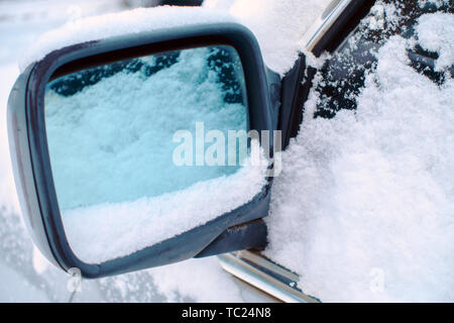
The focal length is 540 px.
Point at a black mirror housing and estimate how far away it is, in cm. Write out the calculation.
Location: (40, 163)
Edge pixels: (20, 201), (268, 70)
Span in the image = √((268 - 20)² + (201 - 70)²) = 280 px
Real span ≈ 19.7 cm
Distance = focal length × real span / span in the image = 540 × 19.7 / 280 = 38.0 cm
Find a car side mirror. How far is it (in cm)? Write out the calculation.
Location: (145, 147)
Edge pixels: (20, 198), (274, 95)
Span in the image = √((274 - 20)² + (198 - 95)²) = 274 px
Real span ≈ 21.9 cm
Distance = focal length × real span / span in the image = 540 × 21.9 / 274 = 43.2 cm
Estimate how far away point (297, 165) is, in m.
0.505
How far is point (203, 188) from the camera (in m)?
0.459
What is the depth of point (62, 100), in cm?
41.9
